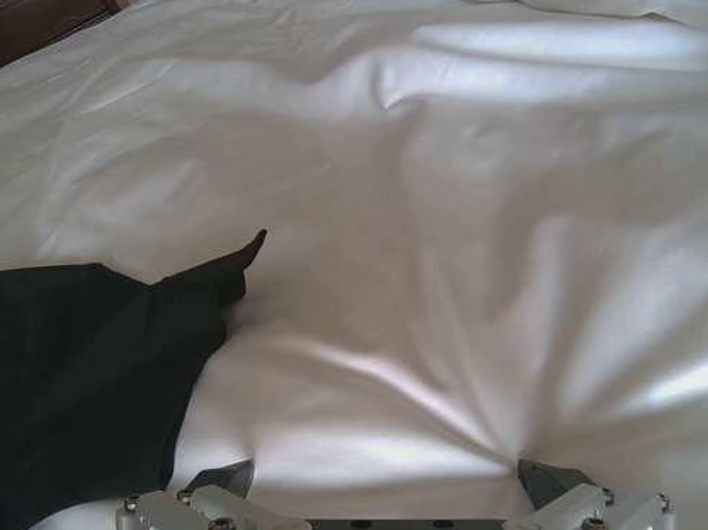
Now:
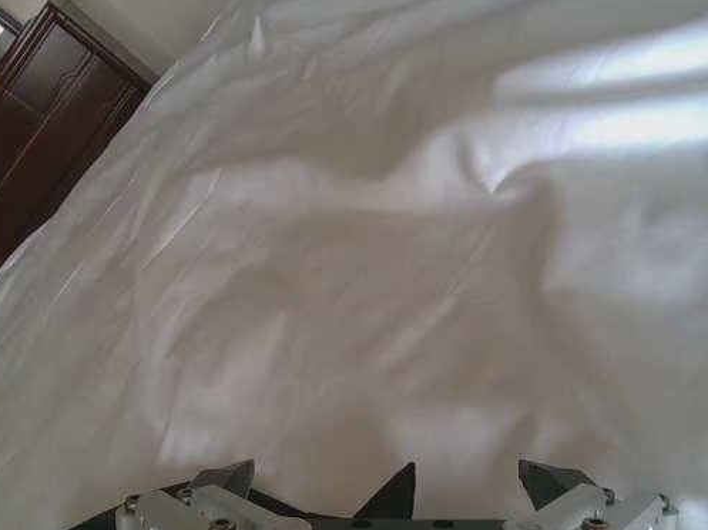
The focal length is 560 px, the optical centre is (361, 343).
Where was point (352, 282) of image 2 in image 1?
[259, 151]
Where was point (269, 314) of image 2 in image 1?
[181, 162]
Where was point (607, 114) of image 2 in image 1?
[478, 68]
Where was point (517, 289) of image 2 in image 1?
[379, 165]
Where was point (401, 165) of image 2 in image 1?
[328, 76]
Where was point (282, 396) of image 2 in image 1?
[170, 216]
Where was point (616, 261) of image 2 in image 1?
[449, 153]
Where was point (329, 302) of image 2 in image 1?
[235, 161]
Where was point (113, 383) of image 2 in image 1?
[6, 201]
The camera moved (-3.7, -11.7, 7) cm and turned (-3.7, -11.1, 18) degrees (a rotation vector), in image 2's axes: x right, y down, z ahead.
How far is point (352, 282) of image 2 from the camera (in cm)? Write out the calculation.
Match in image 1: (259, 151)
Lens distortion: small
With the camera's turn undone = (259, 151) rotated by (3.7, 11.1, -18) degrees = (306, 140)
Parallax in y = 140 - 282 = -142 px
Pixels from centre = 140 - 343 = -203 px
Depth = (focal length · move down - pixels from centre · move ahead) / parallax = (560 · (-11.7) - (-203) · 7) / (-142) = (-6552 - (-1421)) / (-142) = -5131 / (-142) = 36.1 cm
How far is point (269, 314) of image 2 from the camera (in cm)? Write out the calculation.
Match in image 1: (181, 162)
Lens distortion: small
With the camera's turn undone = (181, 162) rotated by (3.7, 11.1, -18) degrees = (241, 179)
Parallax in y = 179 - 314 = -135 px
Pixels from centre = 179 - 343 = -164 px
Depth = (focal length · move down - pixels from centre · move ahead) / parallax = (560 · (-11.7) - (-164) · 7) / (-135) = (-6552 - (-1148)) / (-135) = -5404 / (-135) = 40.0 cm
